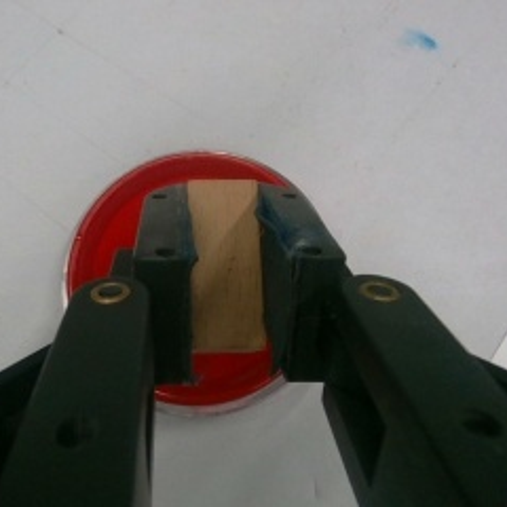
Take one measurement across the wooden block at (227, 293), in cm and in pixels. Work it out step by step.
Actual span ≈ 3.8 cm
Opposite edges: (223, 181), (230, 354)
Span in the image = sqrt((230 - 223)^2 + (354 - 181)^2) = 173 px
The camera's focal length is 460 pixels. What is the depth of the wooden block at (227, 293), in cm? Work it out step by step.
Depth = focal length * actual span / span in the image = 460 * 3.8 / 173 = 10.1 cm
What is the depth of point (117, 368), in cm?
6.0
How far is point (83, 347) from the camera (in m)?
0.06
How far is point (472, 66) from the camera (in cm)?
16.3
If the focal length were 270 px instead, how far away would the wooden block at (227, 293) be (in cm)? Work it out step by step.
Depth = focal length * actual span / span in the image = 270 * 3.8 / 173 = 5.9 cm
